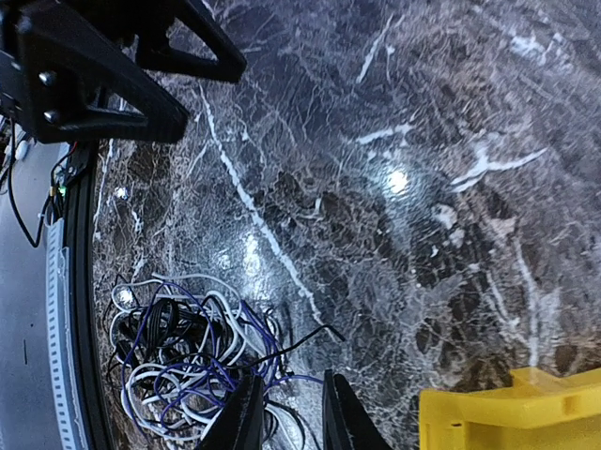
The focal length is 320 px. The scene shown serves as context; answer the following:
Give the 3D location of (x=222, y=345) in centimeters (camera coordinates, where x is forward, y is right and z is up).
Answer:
(20.9, -4.8, -8.3)

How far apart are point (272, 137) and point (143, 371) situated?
0.716ft

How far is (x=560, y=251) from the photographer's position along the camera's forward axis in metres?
0.14

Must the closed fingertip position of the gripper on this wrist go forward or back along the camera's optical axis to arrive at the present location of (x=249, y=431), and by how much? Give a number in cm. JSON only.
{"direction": "back", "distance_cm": 2.5}

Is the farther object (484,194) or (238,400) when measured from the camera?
(484,194)

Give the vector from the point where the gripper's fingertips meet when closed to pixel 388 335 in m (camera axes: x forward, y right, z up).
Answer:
(0.076, 0.054, -0.010)

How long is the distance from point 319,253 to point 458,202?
0.301ft

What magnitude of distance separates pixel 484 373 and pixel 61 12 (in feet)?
0.84

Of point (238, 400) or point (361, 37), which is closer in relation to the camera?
point (238, 400)

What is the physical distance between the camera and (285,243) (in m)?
0.21

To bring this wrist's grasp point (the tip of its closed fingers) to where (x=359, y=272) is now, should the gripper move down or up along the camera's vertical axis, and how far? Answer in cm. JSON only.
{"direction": "up", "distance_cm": 2.4}

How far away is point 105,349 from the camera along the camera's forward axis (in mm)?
264

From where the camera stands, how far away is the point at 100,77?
9.7cm

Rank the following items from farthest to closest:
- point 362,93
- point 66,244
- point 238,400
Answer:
point 66,244 → point 362,93 → point 238,400

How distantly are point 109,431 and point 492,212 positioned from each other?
37.1 centimetres

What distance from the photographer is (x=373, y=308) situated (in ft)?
0.58

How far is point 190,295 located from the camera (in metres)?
0.23

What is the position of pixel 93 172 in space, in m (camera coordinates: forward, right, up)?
(0.362, -0.259, 0.069)

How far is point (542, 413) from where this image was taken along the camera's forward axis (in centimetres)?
6.9

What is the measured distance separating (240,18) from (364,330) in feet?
1.17

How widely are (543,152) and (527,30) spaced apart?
0.382 ft

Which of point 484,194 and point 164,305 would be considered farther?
point 164,305

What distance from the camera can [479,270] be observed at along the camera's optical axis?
157 mm

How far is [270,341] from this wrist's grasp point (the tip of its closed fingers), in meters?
0.10

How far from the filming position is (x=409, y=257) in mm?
177

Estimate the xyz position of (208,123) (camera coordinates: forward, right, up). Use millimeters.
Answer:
(284, -77, 96)

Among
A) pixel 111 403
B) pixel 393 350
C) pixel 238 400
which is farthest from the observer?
pixel 111 403
